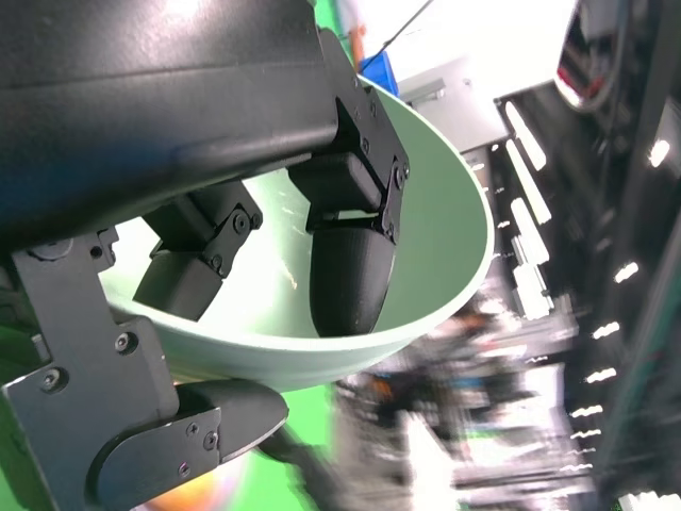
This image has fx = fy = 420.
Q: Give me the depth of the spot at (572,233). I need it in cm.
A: 485.2
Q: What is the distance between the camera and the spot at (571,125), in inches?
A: 181.3
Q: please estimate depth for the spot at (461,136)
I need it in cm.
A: 153.5
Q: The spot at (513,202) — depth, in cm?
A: 512.7
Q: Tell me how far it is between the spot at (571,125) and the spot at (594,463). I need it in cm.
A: 364.0
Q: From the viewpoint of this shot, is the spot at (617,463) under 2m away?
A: nope
